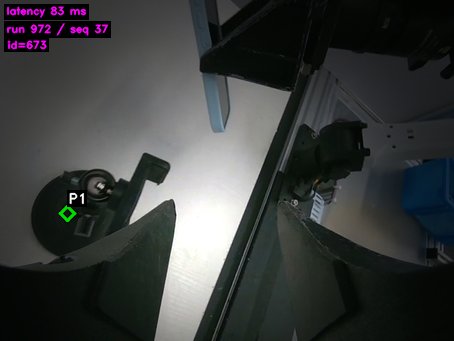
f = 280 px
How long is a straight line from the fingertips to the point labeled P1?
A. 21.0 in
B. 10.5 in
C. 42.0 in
B

